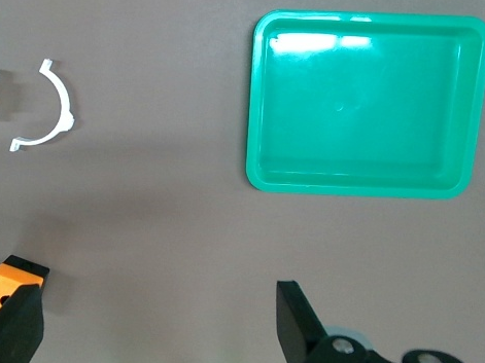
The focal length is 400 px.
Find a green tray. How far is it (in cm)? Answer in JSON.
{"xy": [367, 99], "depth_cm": 59.5}
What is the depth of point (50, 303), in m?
0.67
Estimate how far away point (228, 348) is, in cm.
67.4
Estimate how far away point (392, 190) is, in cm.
59.3
